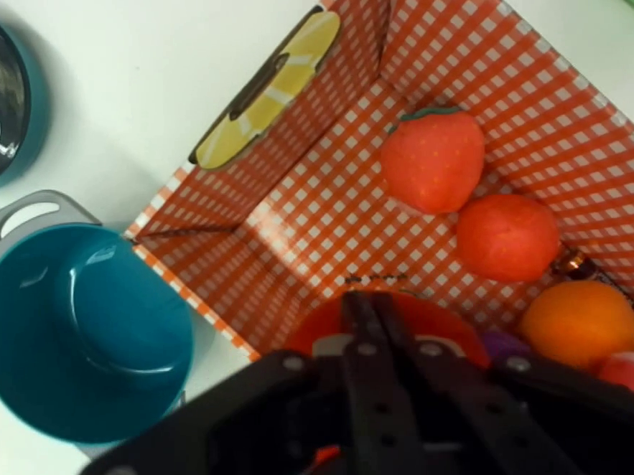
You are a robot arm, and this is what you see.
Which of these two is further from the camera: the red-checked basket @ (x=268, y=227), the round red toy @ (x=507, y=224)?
That would be the red-checked basket.

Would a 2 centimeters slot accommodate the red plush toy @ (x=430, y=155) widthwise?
No.

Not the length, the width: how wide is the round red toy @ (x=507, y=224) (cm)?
Probably around 5.1 centimeters.

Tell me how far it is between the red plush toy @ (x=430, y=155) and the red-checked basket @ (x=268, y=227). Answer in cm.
roughly 10.6 centimeters

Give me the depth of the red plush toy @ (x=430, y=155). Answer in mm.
I'd estimate 262 millimeters.

